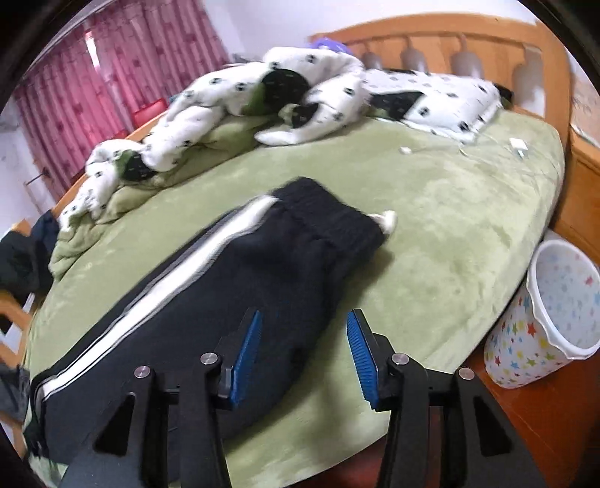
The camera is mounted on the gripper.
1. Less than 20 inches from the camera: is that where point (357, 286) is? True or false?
true
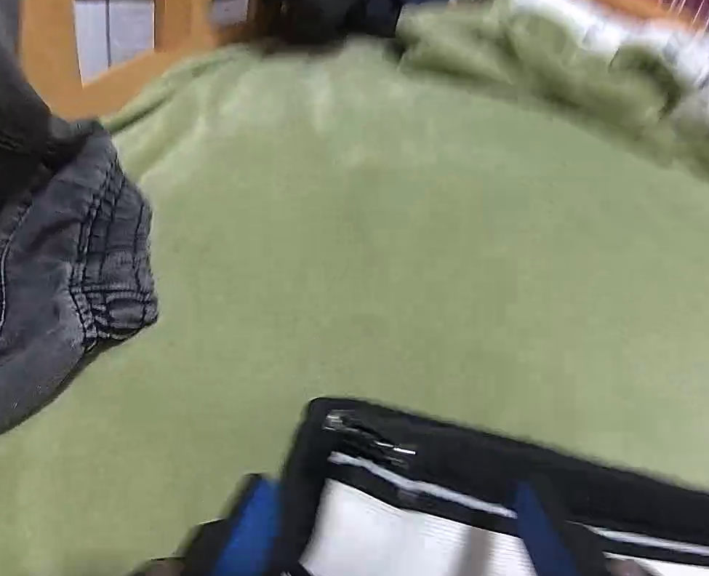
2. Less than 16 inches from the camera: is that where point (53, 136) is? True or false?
true
